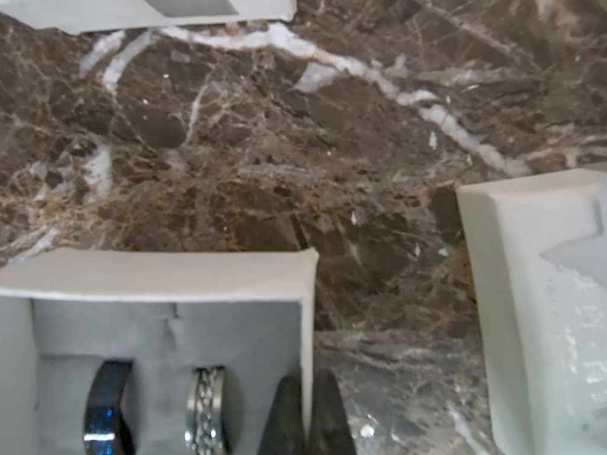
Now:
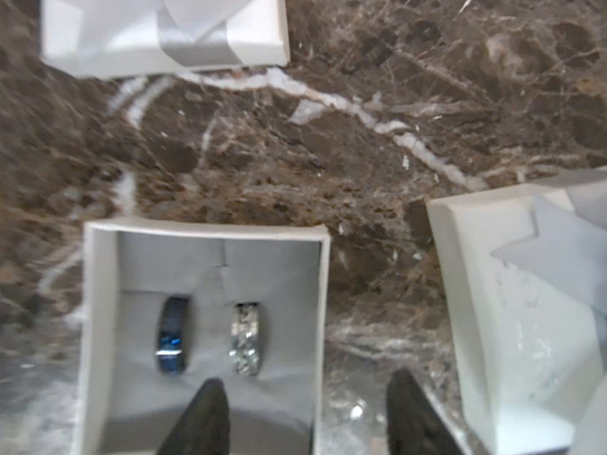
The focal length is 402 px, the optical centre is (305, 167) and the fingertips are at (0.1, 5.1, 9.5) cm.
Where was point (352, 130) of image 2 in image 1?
[370, 101]
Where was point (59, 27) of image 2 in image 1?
out of view
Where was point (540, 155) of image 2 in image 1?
[595, 135]
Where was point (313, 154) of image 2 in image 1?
[322, 128]
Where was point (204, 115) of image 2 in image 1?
[193, 79]
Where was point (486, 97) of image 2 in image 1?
[533, 63]
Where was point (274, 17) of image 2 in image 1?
out of view
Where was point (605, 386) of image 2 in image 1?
out of view
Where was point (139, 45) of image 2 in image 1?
out of view
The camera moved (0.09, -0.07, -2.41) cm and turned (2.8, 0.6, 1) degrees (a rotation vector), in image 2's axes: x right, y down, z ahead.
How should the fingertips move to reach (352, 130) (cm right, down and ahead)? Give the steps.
Match in image 1: (370, 101)
Lens distortion: small
Corrected for the turn = (370, 101) rotated by (-2.8, -0.6, -1) degrees = (364, 120)
Parallax in x = 364 − 352 = 12 px
Pixels from centre = 364 − 305 = 59 px
Depth = (focal length × move right − pixels from centre × move ahead) ÷ parallax = (402 × 0.09 − 59 × (-2.41)) ÷ 12 = (36.18 − (-142.19)) ÷ 12 = 178.37 ÷ 12 = 14.9 cm
Right of the camera = (x − centre x) × depth ÷ focal length = (352 − 305) × 14.9 ÷ 402 = 1.7 cm
Down from the camera = (y − centre y) × depth ÷ focal length = (130 − 167) × 14.9 ÷ 402 = -1.4 cm
Offset = (right, down, depth) − fingertips = (1.7, -1.4, 14.9) − (0.1, 5.1, 9.5) = (1.6, -6.5, 5.4) cm
Between the fingers? no
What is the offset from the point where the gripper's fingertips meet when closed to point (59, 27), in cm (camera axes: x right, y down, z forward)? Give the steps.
Match in image 1: out of view, so can't triangulate
Estimated depth ≈ 11.7 cm
Right of the camera ≈ -7.2 cm
Down from the camera ≈ -3.8 cm
Offset = (right, down, depth) − fingertips = (-7.2, -3.8, 11.7) − (0.1, 5.1, 9.5) = (-7.3, -8.9, 2.2) cm
Between the fingers? no
